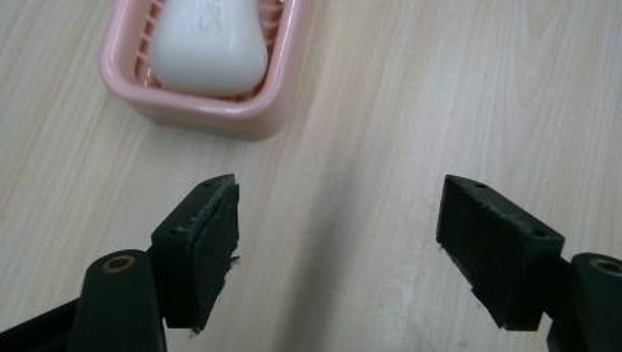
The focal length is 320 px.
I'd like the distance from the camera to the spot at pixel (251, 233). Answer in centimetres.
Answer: 16.3
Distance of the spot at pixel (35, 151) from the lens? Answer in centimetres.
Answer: 16.7
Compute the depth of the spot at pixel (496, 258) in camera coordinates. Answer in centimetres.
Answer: 7.5
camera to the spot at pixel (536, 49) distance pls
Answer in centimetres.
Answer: 17.8
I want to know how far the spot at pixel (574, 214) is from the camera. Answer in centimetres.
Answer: 16.5
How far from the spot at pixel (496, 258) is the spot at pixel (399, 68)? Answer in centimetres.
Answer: 12.8
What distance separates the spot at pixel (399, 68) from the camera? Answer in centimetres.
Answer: 17.6
